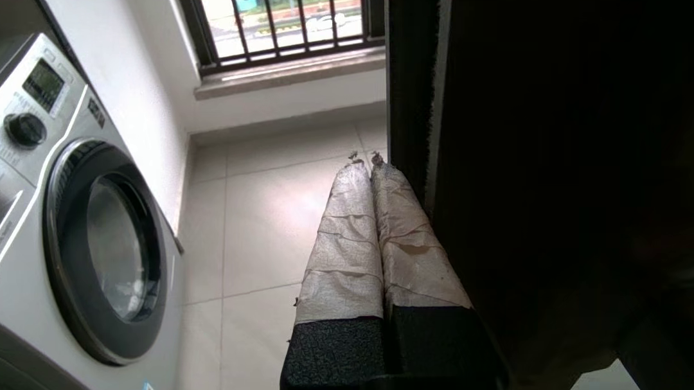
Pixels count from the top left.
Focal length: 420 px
### Where along the depth axis is the spot at pixel 289,172, counting from the camera in feet?
The spot at pixel 289,172 sits about 5.7 feet away.

### How far is the spot at pixel 123,24 from me, looking through this camera in feet?
4.4 feet.

### From the spot at pixel 288,203, how far is the spot at pixel 289,172 in feet?
I'd say 0.5 feet.

